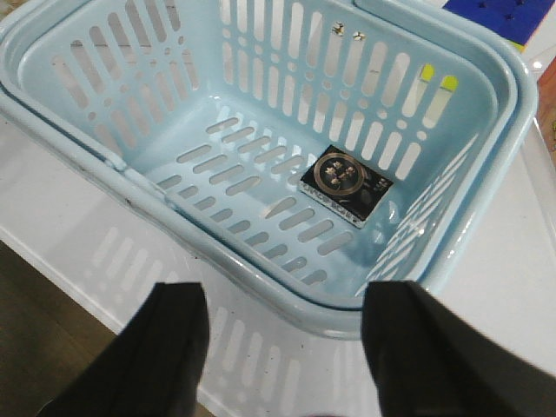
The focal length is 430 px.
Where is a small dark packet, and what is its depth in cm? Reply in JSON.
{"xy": [339, 182], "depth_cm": 40.9}
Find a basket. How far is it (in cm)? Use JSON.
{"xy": [195, 108], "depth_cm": 47.3}
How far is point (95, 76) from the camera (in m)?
0.35
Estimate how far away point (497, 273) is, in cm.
40.0
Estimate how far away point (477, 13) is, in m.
0.43
